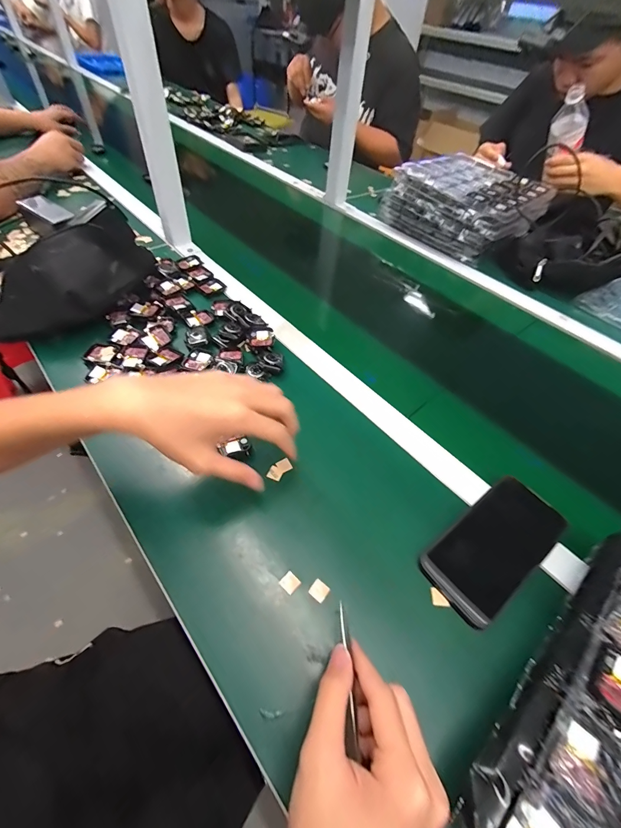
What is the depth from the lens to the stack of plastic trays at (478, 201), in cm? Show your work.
Opposite edges: (395, 169), (526, 231)
Real span across the view: about 34.7 cm
Span in the image = sqrt((526 - 395)^2 + (231 - 169)^2) = 145 px
Focal length: about 340 px
Distance = focal length * real span / span in the image = 340 * 34.7 / 145 = 81.4 cm
